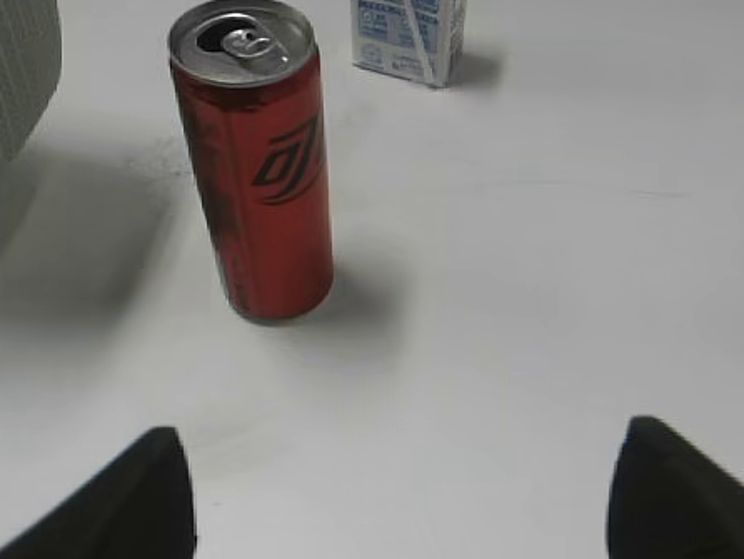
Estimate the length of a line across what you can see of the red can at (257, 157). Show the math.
Actual size ≈ 5.1 cm
Endpoints: (195, 171), (324, 143)
Size in the image = √((324 − 195)² + (171 − 143)²) = 132 px
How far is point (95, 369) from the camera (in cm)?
36.5
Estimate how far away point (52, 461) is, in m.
0.336
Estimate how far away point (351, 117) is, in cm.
47.5
